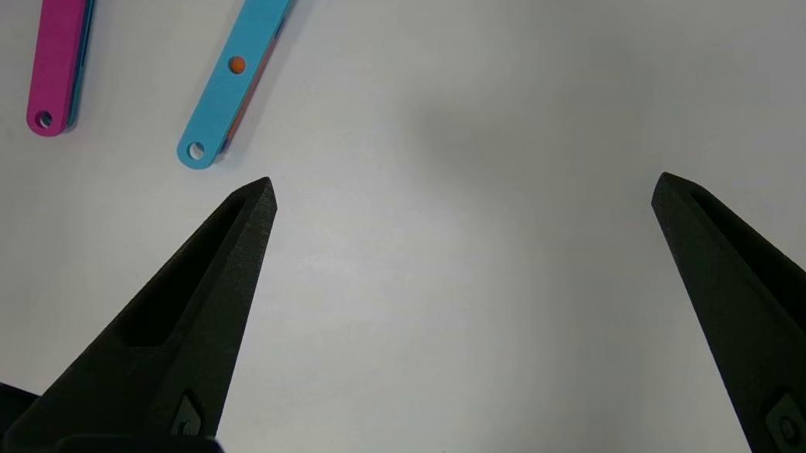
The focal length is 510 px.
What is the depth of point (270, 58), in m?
0.27
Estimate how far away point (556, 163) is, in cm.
27.8
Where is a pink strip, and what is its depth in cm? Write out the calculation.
Location: (53, 78)
Endpoints: (39, 27), (82, 33)
Size in pixels = √((82 - 39)² + (33 - 27)²) = 43 px
Actual size ≈ 2.2 cm
Distance = focal length · actual size / size in pixels = 510 · 2.2 / 43 = 26.1 cm
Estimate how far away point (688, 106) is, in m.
0.27
